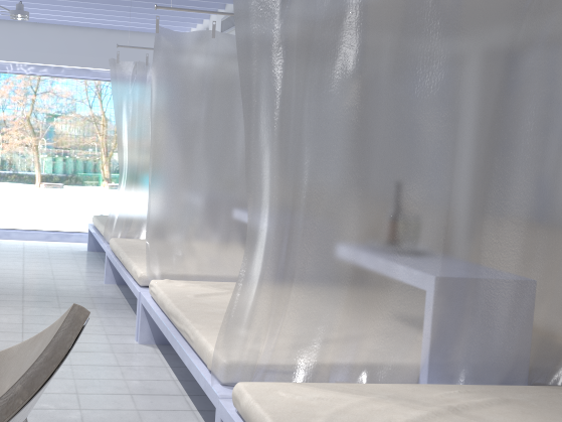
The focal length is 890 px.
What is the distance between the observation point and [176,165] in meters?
5.23

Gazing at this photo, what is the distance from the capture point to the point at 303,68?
3.12m

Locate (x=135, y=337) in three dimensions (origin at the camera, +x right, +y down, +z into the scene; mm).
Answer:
(-873, 759, 5289)

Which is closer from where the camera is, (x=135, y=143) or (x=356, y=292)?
(x=356, y=292)

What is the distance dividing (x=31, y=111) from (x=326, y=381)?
30.1 ft

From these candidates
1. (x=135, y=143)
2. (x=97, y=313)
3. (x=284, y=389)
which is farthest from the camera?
(x=135, y=143)

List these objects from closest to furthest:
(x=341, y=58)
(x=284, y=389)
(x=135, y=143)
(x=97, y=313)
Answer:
1. (x=284, y=389)
2. (x=341, y=58)
3. (x=97, y=313)
4. (x=135, y=143)

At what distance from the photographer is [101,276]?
7.71 metres

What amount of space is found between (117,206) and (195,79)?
2.43 meters

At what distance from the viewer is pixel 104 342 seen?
16.9ft

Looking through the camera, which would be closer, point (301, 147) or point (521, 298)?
point (301, 147)

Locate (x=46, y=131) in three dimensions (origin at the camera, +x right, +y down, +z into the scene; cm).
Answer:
(-309, -105, 1154)

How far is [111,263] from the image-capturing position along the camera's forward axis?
7.31 m

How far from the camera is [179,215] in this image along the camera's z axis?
527 centimetres

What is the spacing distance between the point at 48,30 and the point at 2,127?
7.04 ft

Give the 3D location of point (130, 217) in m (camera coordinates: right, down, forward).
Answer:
(-1.26, 0.05, 7.38)

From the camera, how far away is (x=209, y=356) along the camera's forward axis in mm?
3426

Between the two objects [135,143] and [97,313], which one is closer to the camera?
[97,313]

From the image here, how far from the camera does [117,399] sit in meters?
4.03

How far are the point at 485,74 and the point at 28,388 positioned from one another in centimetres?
209

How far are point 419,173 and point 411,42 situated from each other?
0.47 metres

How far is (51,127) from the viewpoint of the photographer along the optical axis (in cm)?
1156

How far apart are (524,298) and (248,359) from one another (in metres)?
1.07
